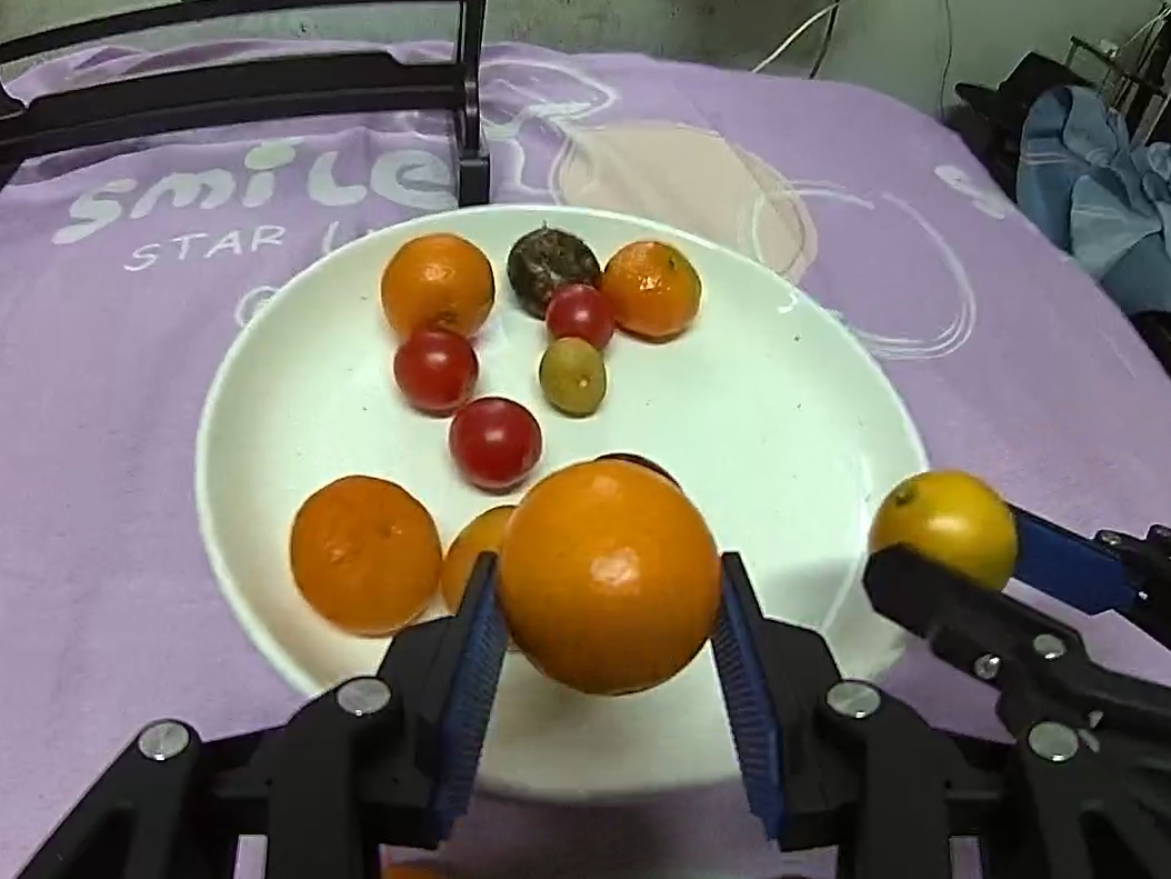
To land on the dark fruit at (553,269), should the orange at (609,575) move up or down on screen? Up
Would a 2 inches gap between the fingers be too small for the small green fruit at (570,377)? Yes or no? No
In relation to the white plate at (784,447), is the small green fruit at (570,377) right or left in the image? Left
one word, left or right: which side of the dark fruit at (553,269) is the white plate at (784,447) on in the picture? Right
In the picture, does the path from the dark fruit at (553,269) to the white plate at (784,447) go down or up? Down
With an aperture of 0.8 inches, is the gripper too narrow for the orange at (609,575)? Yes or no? Yes
